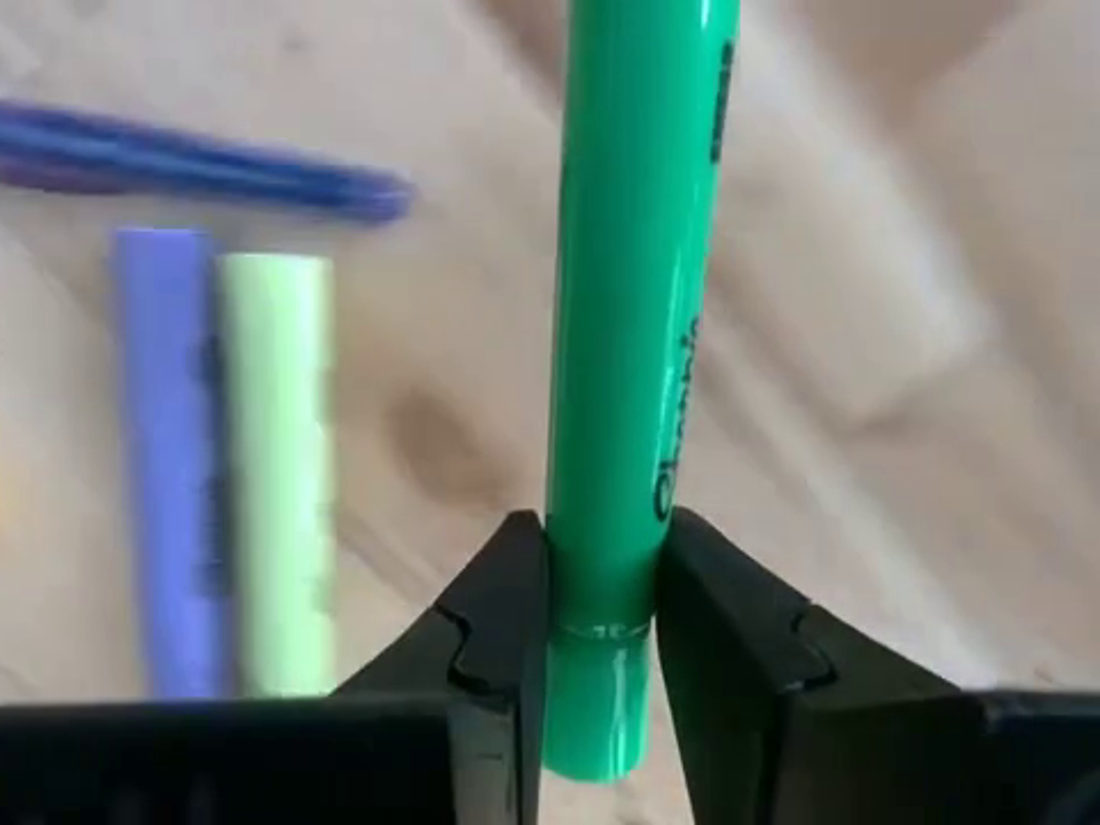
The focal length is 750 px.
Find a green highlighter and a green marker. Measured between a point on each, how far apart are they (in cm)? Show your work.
Green highlighter: pixel (273, 285), depth ≈ 13.9 cm
Green marker: pixel (649, 44), depth ≈ 7.2 cm
Difference across the image ≈ 6.1 cm
Depth difference = 13.9 − 7.2 = 6.7 cm
Straight-line distance = √(difference across the image² + depth difference²) = √(6.1² + 6.7²) = 9.1 cm
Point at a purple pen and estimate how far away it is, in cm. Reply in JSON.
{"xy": [161, 255], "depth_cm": 14.0}
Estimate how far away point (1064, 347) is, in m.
0.168
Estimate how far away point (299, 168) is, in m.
0.142
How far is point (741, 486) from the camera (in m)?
0.171
